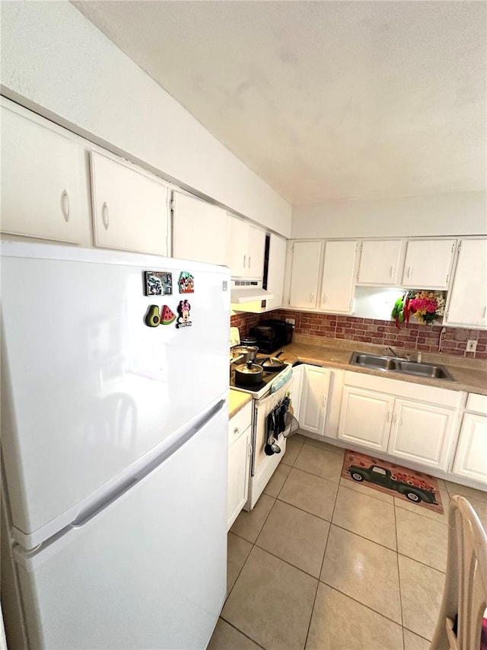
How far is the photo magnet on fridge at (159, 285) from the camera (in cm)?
66.5
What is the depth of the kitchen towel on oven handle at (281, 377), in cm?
197.8
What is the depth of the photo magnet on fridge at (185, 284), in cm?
77.8
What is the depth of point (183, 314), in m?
0.769
